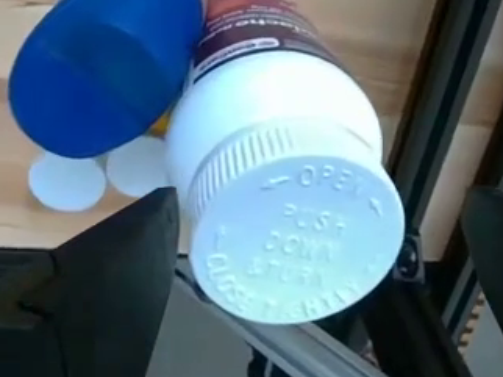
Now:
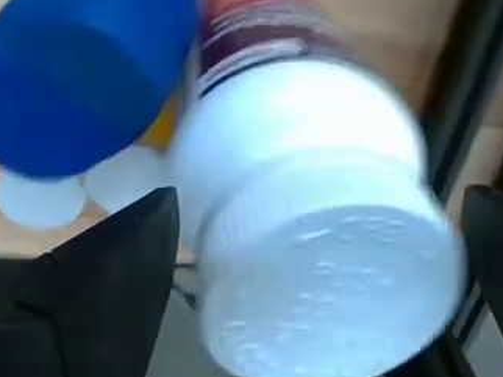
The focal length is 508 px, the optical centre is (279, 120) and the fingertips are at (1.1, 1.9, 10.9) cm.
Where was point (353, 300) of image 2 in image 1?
[315, 239]
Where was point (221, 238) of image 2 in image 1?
[204, 185]
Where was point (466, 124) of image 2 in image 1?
[445, 122]
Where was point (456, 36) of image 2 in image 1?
[432, 41]
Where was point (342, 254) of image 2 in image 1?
[303, 197]
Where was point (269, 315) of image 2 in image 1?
[245, 249]
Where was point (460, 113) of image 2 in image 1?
[438, 112]
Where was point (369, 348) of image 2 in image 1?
[331, 282]
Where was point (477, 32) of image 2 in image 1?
[450, 36]
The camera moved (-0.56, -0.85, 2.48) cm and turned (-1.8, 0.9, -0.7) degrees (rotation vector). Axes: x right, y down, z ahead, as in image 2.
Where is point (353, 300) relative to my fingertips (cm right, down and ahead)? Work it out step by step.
Match in image 1: (315, 239)
Lens distortion: small
Corrected for the turn = (315, 239) rotated by (1.8, -0.9, 0.7) degrees = (305, 223)
Parallax in y = 223 - 300 = -77 px
Pixels from centre = 223 - 120 = 103 px
Depth = (focal length * move down - pixels from centre * move ahead) / parallax = (508 * (-0.85) - 103 * 2.48) / (-77) = (-431.8 - 255.44) / (-77) = -687.24 / (-77) = 8.9 cm
Right of the camera = (x - centre x) * depth / focal length = (353 - 279) * 8.9 / 508 = 1.3 cm
Down from the camera = (y - centre y) * depth / focal length = (300 - 120) * 8.9 / 508 = 3.2 cm
Offset = (right, down, depth) - fingertips = (1.3, 3.2, 8.9) - (1.1, 1.9, 10.9) = (0.2, 1.3, -2.0) cm
Would closing now pinch that exact spot? yes
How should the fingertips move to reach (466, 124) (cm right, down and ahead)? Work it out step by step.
Match in image 1: (445, 122)
Lens distortion: small
Corrected for the turn = (445, 122) rotated by (1.8, -0.9, 0.7) degrees = (436, 108)
Parallax in x = 436 - 466 = -30 px
Pixels from centre = 436 - 279 = 157 px
Depth = (focal length * move right - pixels from centre * move ahead) / parallax = (508 * (-0.56) - 157 * 2.48) / (-30) = (-284.48 - 389.36) / (-30) = -673.84 / (-30) = 22.5 cm
Right of the camera = (x - centre x) * depth / focal length = (466 - 279) * 22.5 / 508 = 8.3 cm
Down from the camera = (y - centre y) * depth / focal length = (124 - 120) * 22.5 / 508 = 0.2 cm
Offset = (right, down, depth) - fingertips = (8.3, 0.2, 22.5) - (1.1, 1.9, 10.9) = (7.2, -1.7, 11.6) cm
Would closing now pinch that exact spot? no
